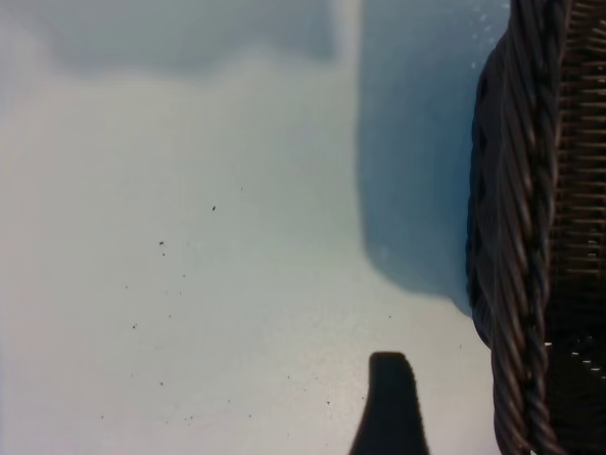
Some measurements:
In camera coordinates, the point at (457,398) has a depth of 18.2 centimetres.
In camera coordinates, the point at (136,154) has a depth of 15.1 centimetres.
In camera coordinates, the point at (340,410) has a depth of 17.8 centimetres.
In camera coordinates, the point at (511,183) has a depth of 11.6 centimetres.
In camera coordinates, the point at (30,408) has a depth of 16.4 centimetres.
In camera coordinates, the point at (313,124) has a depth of 15.6 centimetres.
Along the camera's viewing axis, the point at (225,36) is 14.8 centimetres out.
